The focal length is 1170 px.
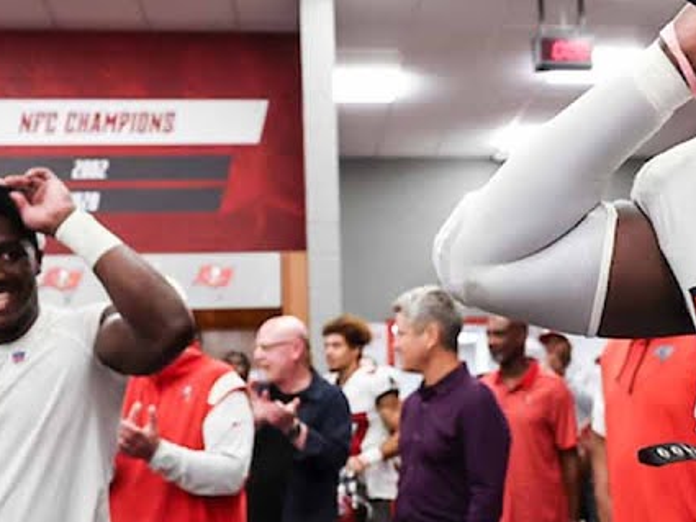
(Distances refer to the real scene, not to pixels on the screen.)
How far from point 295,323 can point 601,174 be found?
3.40 meters

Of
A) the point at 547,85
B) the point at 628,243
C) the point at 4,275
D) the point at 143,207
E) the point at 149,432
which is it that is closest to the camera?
the point at 628,243

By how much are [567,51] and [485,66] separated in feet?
6.74

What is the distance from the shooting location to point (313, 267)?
23.8ft

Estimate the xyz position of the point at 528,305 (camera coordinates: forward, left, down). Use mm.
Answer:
(1197, -188, 46)

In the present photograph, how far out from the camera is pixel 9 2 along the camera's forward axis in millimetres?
7683

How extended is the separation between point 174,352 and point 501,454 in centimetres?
135

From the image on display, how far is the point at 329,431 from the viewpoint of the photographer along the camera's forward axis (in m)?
4.46

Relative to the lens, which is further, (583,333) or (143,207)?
(143,207)

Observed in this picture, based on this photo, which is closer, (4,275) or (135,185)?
(4,275)

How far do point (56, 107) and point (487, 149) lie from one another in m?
4.82

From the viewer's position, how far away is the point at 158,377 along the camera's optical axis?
3334 millimetres

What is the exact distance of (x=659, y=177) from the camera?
1.17m

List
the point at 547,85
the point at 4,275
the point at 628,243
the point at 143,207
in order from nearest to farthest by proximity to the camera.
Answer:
1. the point at 628,243
2. the point at 4,275
3. the point at 143,207
4. the point at 547,85

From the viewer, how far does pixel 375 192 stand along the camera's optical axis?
1183cm

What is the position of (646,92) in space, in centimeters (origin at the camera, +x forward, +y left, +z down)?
(114, -30, -17)

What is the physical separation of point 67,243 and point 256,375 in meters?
2.36

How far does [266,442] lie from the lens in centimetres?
470

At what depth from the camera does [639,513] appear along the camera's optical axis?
2778 mm

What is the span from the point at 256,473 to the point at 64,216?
8.69 feet

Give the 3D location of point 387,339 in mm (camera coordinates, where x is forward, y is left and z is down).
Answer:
(9089, -320, 615)

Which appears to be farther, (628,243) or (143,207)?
(143,207)

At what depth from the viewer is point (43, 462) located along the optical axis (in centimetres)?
229
